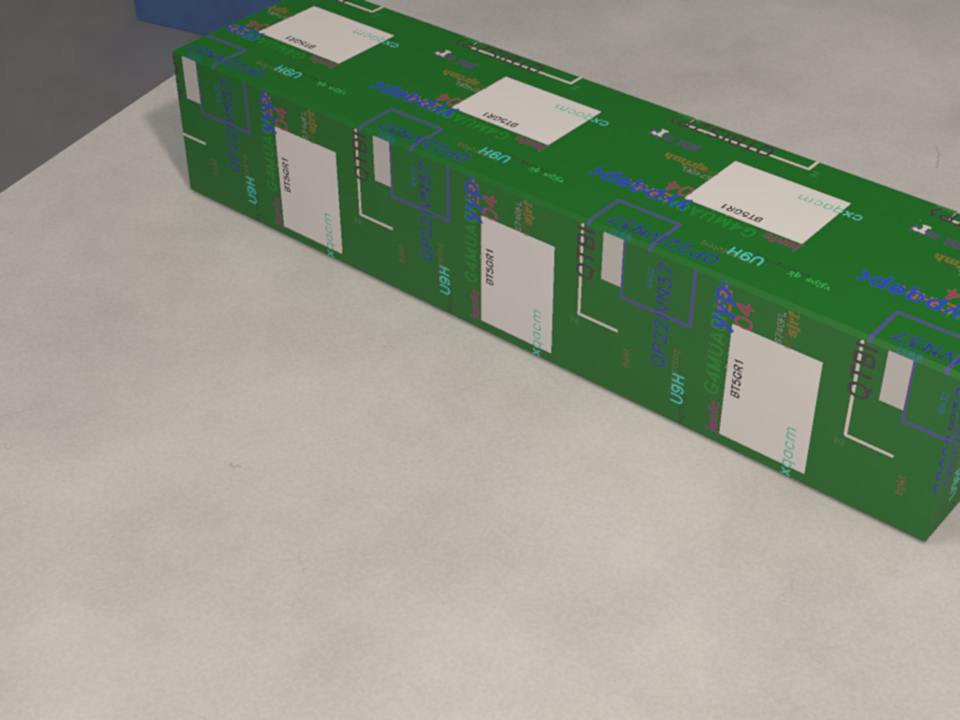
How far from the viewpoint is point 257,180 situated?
0.334 m

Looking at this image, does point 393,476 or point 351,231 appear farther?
point 351,231

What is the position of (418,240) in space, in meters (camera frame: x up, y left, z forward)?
(0.024, 0.012, 0.308)

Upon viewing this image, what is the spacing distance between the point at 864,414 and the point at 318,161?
0.415ft

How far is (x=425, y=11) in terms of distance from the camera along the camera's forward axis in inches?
17.03

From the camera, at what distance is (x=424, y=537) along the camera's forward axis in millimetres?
261

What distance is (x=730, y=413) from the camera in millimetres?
274

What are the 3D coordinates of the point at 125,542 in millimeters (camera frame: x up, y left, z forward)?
(-31, 60, 260)

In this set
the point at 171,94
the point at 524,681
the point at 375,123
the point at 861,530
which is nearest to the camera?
the point at 524,681

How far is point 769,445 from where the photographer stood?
27.2 cm

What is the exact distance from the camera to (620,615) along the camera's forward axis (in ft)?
0.809

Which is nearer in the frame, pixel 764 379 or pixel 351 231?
pixel 764 379

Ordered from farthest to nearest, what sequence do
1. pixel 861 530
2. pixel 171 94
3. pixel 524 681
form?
pixel 171 94
pixel 861 530
pixel 524 681

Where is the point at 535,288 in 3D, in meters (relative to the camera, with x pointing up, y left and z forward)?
(0.014, -0.011, 0.292)

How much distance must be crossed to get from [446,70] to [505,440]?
8.7cm

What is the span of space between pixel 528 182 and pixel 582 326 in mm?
29

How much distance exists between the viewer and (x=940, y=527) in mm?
263

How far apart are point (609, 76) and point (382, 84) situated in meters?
0.100

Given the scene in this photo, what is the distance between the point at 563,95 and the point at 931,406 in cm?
10.8

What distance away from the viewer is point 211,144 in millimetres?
339

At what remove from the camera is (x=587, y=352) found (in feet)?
0.955

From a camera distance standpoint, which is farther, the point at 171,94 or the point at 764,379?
the point at 171,94

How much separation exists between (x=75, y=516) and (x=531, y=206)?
9.9 cm
